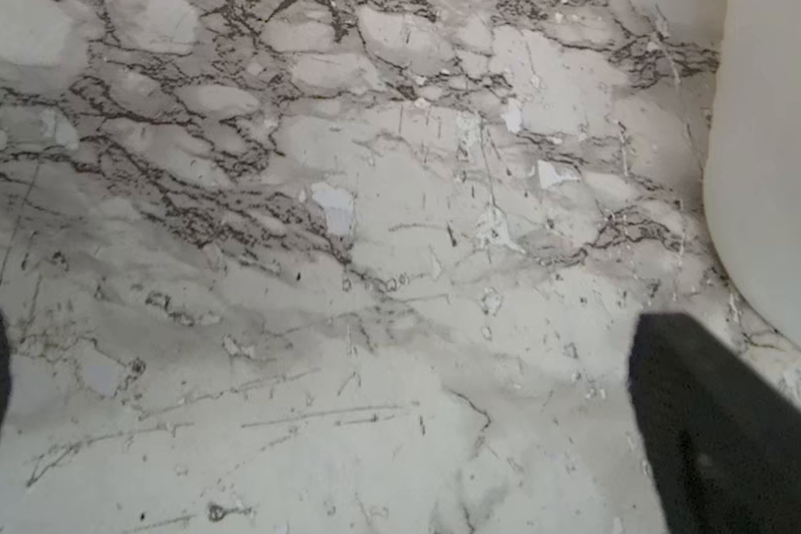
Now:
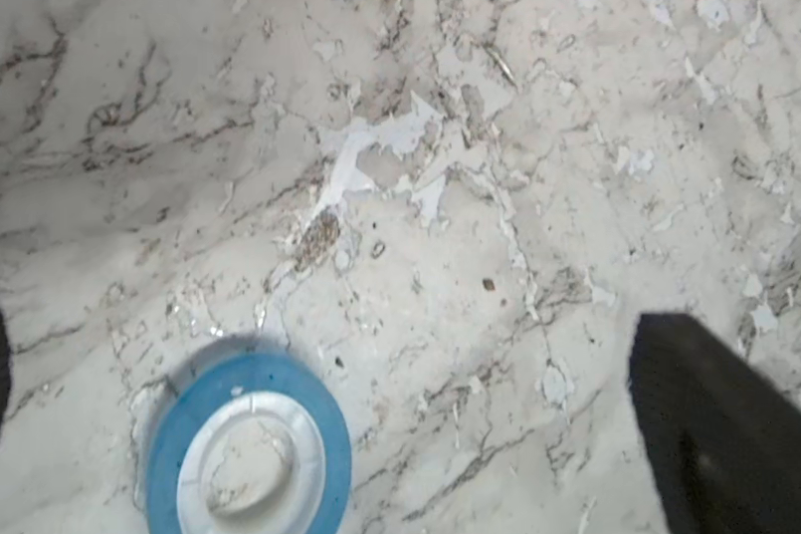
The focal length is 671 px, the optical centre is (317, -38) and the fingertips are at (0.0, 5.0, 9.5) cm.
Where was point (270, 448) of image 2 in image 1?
out of view
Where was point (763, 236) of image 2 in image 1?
out of view
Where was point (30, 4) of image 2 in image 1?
[450, 488]
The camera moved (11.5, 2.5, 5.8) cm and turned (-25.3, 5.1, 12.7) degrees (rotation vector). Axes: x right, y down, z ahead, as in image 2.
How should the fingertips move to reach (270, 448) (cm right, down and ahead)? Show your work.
In image 1: out of view, so can't triangulate
Depth by eye ≈ 17.9 cm
Right of the camera ≈ -1.3 cm
Down from the camera ≈ 12.1 cm
Offset = (right, down, depth) − fingertips = (-1.3, 12.1, 17.9) − (0.0, 5.0, 9.5) = (-1.3, 7.1, 8.4) cm
Between the fingers? no
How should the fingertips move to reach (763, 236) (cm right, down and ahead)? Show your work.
In image 1: out of view, so can't triangulate
Depth by eye ≈ 24.9 cm
Right of the camera ≈ 16.6 cm
Down from the camera ≈ 9.5 cm
Offset = (right, down, depth) − fingertips = (16.6, 9.5, 24.9) − (0.0, 5.0, 9.5) = (16.6, 4.5, 15.4) cm
Between the fingers? no
